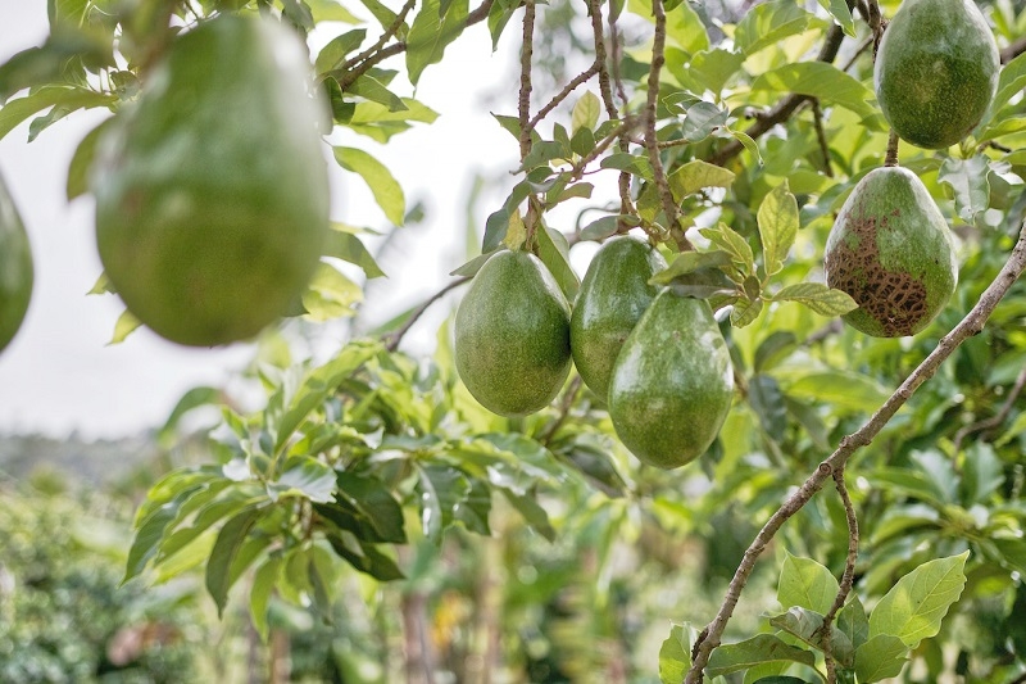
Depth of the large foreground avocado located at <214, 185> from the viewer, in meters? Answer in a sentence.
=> I'd estimate 0.622 meters.
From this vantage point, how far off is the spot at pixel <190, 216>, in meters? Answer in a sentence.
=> Its depth is about 0.621 meters.
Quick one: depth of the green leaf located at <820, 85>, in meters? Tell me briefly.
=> 1.051 meters from the camera.
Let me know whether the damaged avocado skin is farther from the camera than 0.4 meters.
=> yes
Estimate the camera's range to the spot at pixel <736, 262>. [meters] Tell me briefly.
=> About 0.858 meters.
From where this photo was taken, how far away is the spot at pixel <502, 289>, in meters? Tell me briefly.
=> 0.879 meters, roughly.
